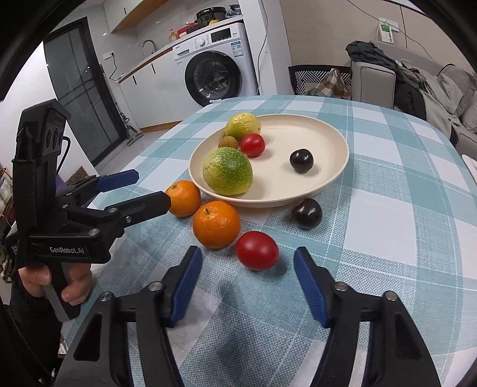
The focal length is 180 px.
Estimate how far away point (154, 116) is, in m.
1.726
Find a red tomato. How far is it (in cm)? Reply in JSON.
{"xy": [257, 251], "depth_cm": 12.3}
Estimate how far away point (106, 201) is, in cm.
26.4
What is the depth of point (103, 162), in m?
1.718
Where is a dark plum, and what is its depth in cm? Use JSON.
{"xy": [307, 213], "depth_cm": 14.2}
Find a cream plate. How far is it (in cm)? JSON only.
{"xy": [328, 134], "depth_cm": 21.9}
